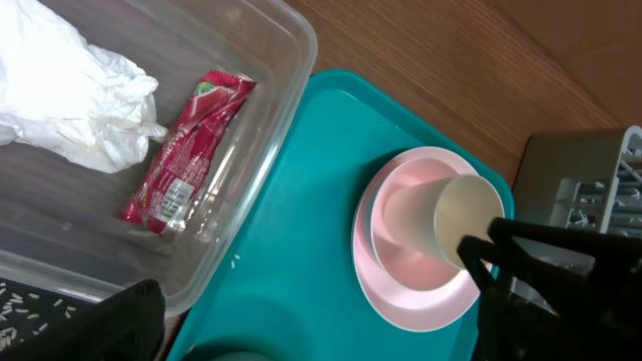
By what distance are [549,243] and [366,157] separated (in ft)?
0.564

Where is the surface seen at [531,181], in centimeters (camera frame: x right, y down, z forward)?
(26.1, 0.1, 40.3)

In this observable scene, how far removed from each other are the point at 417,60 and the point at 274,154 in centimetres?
24.6

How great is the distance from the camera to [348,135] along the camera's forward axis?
1.055ft

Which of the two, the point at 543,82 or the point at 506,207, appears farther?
the point at 543,82

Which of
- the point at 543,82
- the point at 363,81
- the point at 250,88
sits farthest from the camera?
the point at 543,82

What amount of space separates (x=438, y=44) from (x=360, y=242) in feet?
0.801

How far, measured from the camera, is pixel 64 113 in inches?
7.88

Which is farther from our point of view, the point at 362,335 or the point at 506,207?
the point at 506,207

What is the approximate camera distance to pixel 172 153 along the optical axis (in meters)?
0.237

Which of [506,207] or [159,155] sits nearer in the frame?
[159,155]

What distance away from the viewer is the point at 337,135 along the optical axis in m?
0.317

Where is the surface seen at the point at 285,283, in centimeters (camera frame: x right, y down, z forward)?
(-3.2, 9.2, 29.3)

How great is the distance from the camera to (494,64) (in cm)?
41.0

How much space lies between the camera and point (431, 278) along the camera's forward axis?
30.9 centimetres

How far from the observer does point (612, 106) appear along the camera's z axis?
49.6 cm

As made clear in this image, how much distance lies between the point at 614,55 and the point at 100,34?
1.850 ft

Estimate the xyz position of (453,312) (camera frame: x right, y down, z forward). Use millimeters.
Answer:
(142, 141, 349)

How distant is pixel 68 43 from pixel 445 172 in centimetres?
31.0

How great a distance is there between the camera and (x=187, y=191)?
0.252 metres

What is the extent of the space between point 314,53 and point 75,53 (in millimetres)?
145

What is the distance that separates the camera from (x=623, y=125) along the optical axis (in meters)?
0.521

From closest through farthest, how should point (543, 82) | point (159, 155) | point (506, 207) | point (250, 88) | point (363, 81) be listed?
point (159, 155) → point (250, 88) → point (363, 81) → point (506, 207) → point (543, 82)
